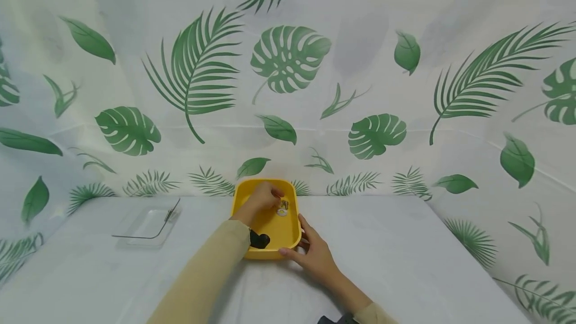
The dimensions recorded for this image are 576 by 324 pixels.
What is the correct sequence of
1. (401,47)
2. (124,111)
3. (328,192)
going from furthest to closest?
(328,192) > (124,111) > (401,47)

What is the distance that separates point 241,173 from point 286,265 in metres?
0.288

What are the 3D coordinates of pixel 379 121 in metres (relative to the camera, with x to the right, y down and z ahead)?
(0.234, -0.106, 0.508)

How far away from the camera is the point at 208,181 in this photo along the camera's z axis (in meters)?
0.629

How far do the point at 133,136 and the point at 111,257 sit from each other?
1.013 ft

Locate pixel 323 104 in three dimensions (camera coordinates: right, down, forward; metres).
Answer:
(0.098, -0.141, 0.478)

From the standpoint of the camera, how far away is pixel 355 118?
19.73 inches

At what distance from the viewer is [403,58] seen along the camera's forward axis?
42.1 centimetres

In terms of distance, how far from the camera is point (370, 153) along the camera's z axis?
57.7 cm

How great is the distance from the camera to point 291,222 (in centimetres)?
57.4

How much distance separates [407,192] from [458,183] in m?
0.143

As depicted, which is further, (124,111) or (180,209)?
(180,209)

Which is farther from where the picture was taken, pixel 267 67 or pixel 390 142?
pixel 390 142

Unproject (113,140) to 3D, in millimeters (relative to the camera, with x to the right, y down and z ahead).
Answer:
(-398, -58, 523)

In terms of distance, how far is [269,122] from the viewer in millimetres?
511

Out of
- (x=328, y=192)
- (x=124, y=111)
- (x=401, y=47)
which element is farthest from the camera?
(x=328, y=192)

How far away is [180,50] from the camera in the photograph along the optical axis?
0.403m

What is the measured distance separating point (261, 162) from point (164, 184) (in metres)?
0.294

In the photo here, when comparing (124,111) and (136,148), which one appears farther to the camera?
(136,148)

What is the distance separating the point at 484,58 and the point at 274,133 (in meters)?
0.462

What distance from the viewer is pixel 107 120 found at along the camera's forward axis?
49.0 centimetres

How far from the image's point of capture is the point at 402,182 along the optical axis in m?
0.670

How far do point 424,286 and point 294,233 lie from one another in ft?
0.955
